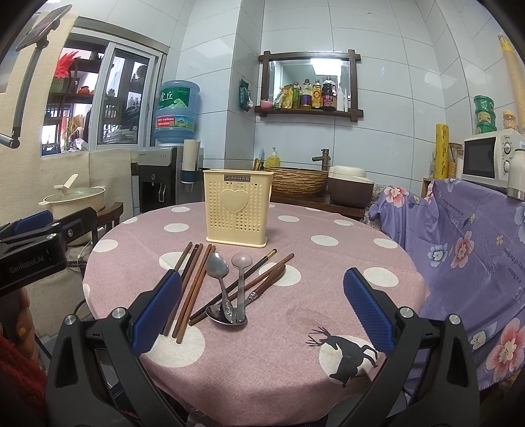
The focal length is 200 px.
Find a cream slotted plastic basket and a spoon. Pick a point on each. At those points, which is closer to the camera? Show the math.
Cream slotted plastic basket: at (238, 196), depth ≈ 39.7 cm
Spoon: at (241, 261), depth ≈ 33.8 cm
Depths: 33.8 < 39.7
Closer to the camera: spoon
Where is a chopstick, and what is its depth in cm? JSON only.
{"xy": [188, 306], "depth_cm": 22.2}
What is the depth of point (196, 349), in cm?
16.2
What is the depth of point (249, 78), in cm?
121.5
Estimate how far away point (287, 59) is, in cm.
121.3
